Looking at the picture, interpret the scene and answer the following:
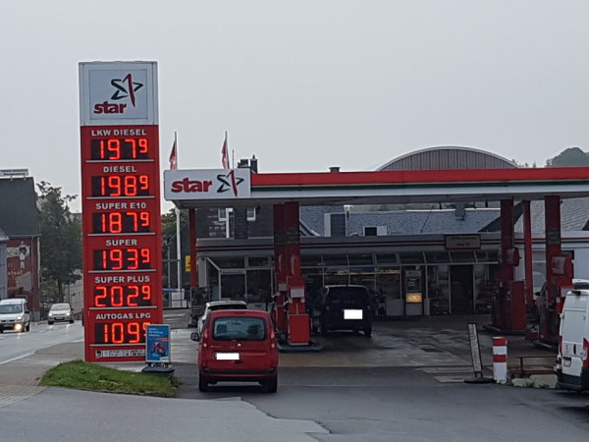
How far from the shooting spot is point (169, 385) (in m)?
20.9

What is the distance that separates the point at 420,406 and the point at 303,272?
30.1m

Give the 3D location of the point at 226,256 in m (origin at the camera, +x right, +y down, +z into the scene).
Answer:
(-3.05, 1.60, 48.79)

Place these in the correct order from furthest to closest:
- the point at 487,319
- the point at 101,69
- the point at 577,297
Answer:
the point at 487,319 > the point at 101,69 > the point at 577,297

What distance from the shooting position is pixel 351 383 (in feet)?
77.6

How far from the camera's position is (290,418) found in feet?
54.6

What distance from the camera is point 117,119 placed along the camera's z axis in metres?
23.4

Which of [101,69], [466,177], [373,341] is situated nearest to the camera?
[101,69]

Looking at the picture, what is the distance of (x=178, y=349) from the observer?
33.1m

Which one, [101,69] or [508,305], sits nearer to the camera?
[101,69]

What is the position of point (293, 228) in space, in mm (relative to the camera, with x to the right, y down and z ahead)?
(-43, 219, 32294)

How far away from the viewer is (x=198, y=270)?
50.2 metres

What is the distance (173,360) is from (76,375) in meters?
8.48

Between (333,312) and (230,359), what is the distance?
55.1ft

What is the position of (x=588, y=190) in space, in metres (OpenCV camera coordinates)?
(8.08, -0.85, 29.70)

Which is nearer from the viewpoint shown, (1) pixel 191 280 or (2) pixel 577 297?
(2) pixel 577 297

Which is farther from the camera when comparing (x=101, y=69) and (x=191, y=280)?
(x=191, y=280)

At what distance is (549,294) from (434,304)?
1835 cm

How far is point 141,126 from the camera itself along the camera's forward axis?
2346cm

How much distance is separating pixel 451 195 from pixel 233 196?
20.4 ft

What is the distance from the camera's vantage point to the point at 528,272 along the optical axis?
1457 inches

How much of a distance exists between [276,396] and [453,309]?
30.4 meters

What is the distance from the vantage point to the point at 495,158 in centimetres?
4031
